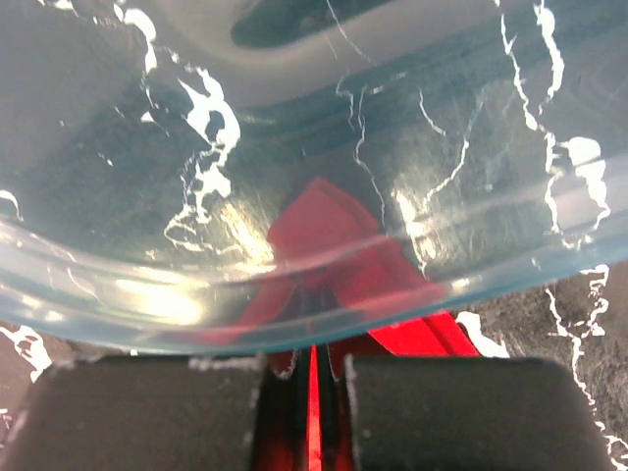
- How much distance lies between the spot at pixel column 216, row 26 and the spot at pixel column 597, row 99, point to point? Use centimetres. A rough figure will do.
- 12 centimetres
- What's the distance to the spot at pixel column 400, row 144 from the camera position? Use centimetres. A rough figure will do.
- 13 centimetres
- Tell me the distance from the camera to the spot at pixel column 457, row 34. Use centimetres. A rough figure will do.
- 11 centimetres
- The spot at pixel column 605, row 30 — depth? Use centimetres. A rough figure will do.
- 11 centimetres
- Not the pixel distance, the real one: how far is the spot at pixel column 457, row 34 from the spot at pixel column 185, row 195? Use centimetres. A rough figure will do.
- 10 centimetres
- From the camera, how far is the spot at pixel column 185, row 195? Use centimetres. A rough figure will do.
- 14 centimetres
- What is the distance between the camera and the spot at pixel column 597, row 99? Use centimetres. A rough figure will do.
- 12 centimetres
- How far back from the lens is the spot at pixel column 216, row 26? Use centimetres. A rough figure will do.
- 11 centimetres
